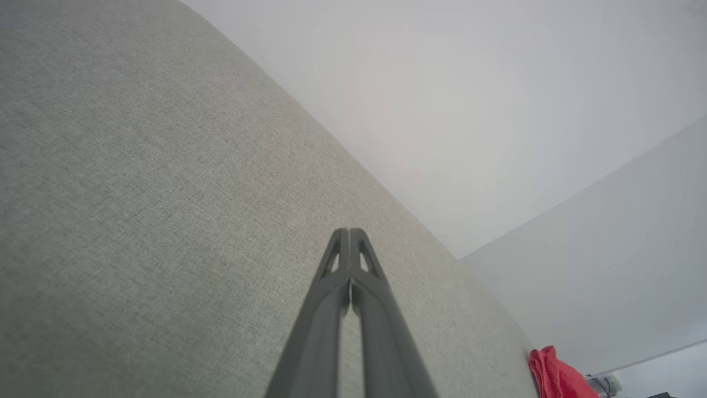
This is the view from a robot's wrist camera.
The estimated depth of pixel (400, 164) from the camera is 71.1cm.
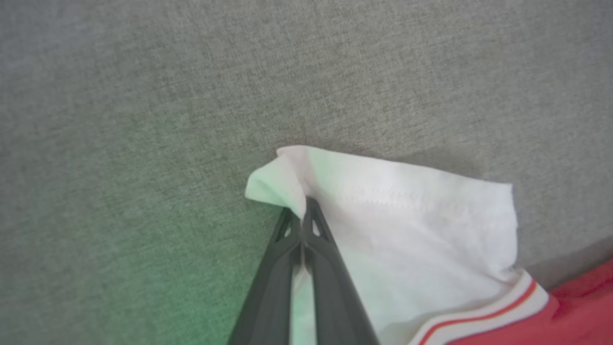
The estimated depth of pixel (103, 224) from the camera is 8.7cm.
